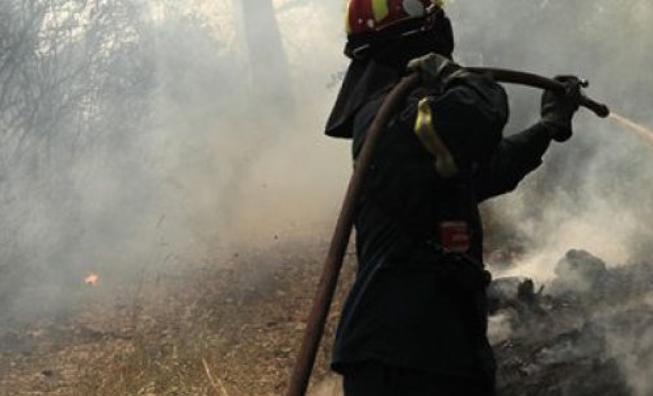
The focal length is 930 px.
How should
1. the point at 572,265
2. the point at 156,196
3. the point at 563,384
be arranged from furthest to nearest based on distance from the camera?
1. the point at 156,196
2. the point at 572,265
3. the point at 563,384

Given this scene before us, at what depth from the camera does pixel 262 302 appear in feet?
32.5

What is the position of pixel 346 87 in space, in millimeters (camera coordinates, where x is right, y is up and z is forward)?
(75, 416, 3465)

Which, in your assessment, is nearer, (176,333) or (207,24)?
(176,333)

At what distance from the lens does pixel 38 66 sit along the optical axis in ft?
40.0

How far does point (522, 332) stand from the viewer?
6.36 metres

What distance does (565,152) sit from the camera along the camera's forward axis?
1184 cm

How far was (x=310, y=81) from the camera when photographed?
23.1m

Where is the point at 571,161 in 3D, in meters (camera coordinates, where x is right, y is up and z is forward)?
(3.04, 0.46, 11.66)

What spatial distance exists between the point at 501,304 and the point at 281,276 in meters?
4.55

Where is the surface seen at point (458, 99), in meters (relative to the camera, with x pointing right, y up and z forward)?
(0.43, 0.32, 3.00)

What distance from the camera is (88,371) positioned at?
7938mm

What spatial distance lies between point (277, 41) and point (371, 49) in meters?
15.2

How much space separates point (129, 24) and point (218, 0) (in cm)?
844

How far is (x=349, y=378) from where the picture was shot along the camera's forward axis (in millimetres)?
3114

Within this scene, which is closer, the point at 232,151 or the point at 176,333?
the point at 176,333

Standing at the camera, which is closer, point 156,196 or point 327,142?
point 156,196

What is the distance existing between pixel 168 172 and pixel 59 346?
7.43 meters

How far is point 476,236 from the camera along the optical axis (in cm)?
321

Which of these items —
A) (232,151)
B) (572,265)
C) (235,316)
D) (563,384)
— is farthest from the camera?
(232,151)

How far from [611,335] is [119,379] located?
3751 mm

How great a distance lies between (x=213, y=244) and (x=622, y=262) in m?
6.01

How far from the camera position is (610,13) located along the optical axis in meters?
12.1
